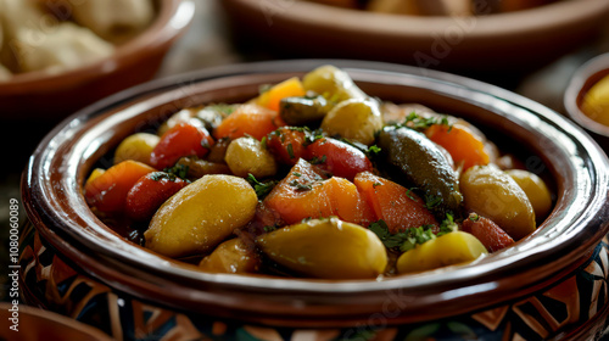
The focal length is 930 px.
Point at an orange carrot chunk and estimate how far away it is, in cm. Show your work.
Location: (317, 197)
Endpoints: (272, 190), (370, 210)
Apparent span = sqrt((370 - 272)^2 + (210 - 190)^2) = 100 px
Real span: about 4.8 cm
Distance = focal length * real span / apparent span = 930 * 4.8 / 100 = 44.6 cm
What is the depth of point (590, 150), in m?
0.492
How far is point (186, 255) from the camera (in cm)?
44.2
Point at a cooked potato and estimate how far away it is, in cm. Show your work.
Location: (327, 250)
Endpoints: (257, 241), (386, 256)
Apparent span = sqrt((386 - 257)^2 + (256 - 241)^2) = 130 px
Real span: about 5.8 cm
Distance = focal length * real span / apparent span = 930 * 5.8 / 130 = 41.5 cm
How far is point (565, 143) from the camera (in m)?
0.504
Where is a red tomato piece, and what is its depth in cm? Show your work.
Location: (394, 203)
Endpoints: (356, 178), (436, 225)
Apparent span = sqrt((436 - 356)^2 + (225 - 178)^2) = 93 px
Real span: about 4.5 cm
Distance = focal length * real span / apparent span = 930 * 4.5 / 93 = 45.0 cm
